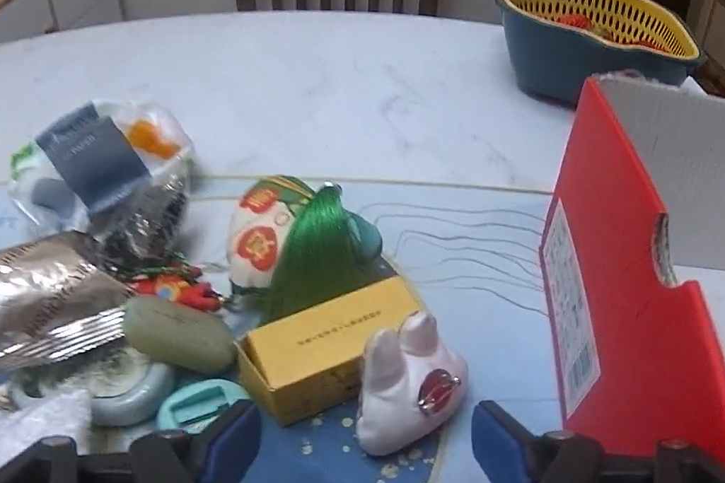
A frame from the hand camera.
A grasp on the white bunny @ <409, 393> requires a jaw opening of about 4 cm.
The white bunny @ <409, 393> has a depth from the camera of 19 cm.
